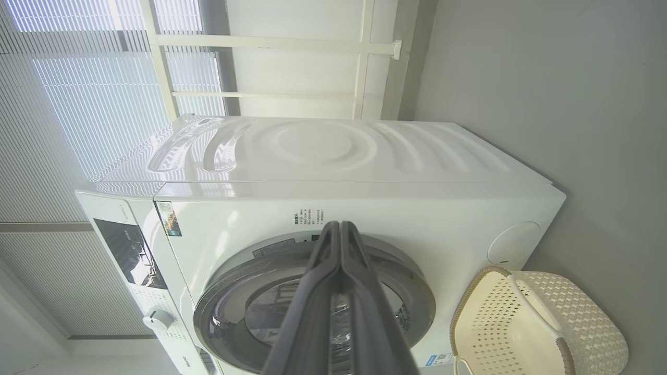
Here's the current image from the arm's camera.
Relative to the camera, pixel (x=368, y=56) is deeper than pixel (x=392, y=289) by 69.2 centimeters.
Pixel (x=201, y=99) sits 124.8 centimeters from the camera.
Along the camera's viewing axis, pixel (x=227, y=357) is 55.7 centimeters out.
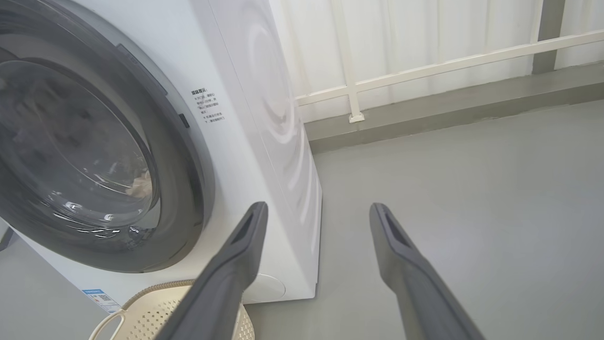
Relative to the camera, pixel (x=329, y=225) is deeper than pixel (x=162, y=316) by 22.0 centimeters.
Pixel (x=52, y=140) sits 44.8 centimeters from the camera.
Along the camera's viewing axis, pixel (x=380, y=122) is 121.8 centimeters out.
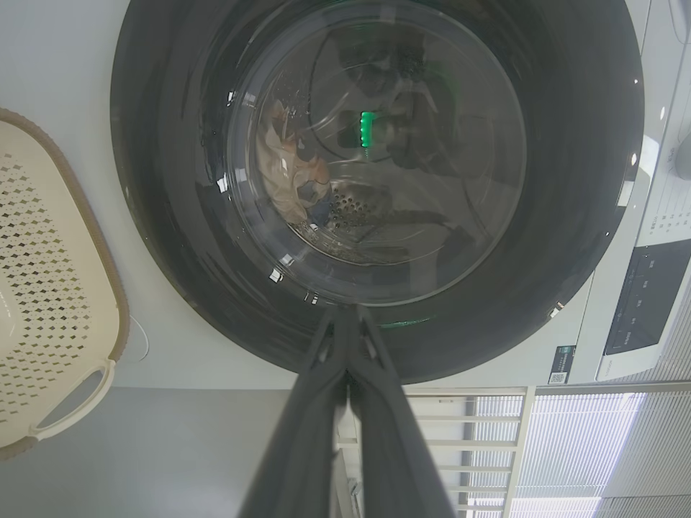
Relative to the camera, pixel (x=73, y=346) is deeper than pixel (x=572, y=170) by 12.2 centimeters.
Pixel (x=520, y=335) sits 37.5 centimeters from the camera.
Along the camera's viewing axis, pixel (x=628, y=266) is 37.2 centimeters out.
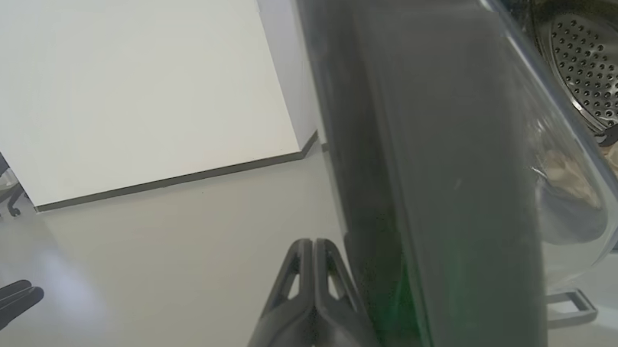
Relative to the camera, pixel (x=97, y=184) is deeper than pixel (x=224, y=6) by 55.6 centimeters.
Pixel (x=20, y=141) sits 221.9 centimeters from the camera.
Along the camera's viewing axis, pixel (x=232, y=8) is 177.9 centimeters out.
